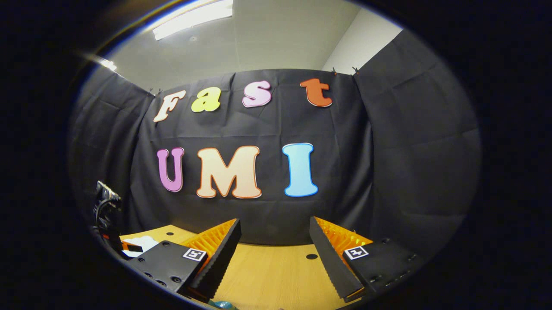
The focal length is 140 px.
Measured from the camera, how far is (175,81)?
1.989 metres

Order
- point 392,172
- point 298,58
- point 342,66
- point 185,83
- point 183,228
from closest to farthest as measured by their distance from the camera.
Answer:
point 392,172, point 183,228, point 185,83, point 342,66, point 298,58

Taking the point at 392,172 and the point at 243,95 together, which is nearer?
the point at 392,172

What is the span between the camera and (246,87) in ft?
2.790

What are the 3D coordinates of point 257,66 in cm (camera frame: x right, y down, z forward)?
(-35.1, -199.0, 203.1)

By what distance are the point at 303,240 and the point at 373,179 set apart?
601mm

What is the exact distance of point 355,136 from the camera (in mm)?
741

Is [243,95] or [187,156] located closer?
[187,156]

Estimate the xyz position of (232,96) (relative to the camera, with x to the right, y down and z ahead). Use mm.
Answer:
(-308, -497, 838)

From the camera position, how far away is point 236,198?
2.238 feet

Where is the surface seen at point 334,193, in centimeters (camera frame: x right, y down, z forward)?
(31.4, 21.4, 68.1)

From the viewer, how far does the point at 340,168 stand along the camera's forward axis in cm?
70.4

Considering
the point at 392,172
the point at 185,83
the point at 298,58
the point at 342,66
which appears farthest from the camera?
the point at 298,58

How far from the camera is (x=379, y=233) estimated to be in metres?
0.545

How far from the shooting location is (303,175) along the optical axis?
27.65 inches

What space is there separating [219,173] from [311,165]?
1.635ft

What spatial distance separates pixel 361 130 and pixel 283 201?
0.696m

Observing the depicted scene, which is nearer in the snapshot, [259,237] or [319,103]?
[259,237]

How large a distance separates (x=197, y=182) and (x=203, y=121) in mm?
448

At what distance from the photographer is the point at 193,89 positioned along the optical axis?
34.16 inches

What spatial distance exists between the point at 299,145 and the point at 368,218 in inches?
28.05

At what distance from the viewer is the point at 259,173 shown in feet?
2.344

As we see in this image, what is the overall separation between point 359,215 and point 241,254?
0.743 metres
